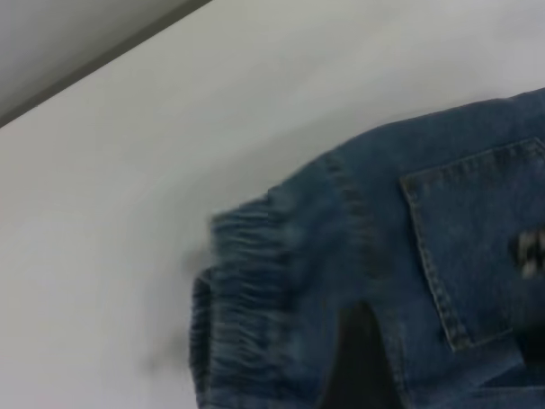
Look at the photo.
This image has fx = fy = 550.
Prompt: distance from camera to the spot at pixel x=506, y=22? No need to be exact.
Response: Roughly 44 centimetres.

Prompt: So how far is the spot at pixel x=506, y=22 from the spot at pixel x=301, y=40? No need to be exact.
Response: That's roughly 16 centimetres.

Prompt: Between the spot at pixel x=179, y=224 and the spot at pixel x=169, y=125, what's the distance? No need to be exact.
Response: Around 8 centimetres.

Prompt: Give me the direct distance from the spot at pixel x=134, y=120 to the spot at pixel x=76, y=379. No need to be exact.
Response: Around 19 centimetres, point to point.

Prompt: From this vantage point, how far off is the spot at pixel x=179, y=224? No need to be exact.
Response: Roughly 40 centimetres.

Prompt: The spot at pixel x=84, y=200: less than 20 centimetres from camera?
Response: No

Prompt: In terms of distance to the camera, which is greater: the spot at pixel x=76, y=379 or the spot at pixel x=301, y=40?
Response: That's the spot at pixel x=301, y=40.

